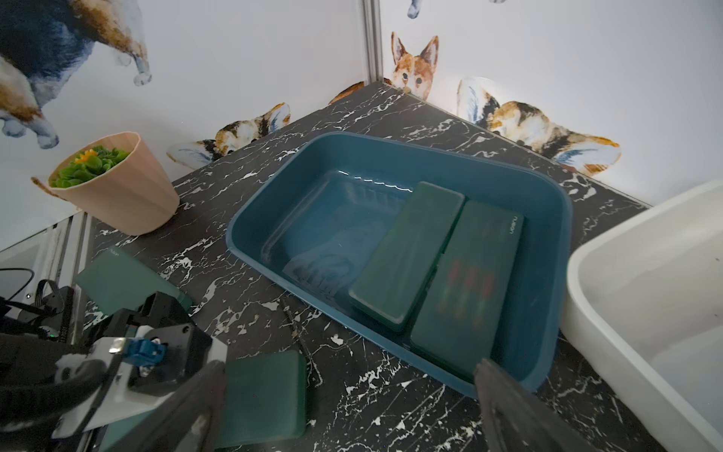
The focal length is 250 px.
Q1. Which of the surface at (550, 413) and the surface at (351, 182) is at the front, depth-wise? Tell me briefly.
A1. Closer: the surface at (550, 413)

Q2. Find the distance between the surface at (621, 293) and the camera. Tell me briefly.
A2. 24.0 centimeters from the camera.

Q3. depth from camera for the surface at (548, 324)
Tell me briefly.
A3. Maybe 19.3 centimeters.

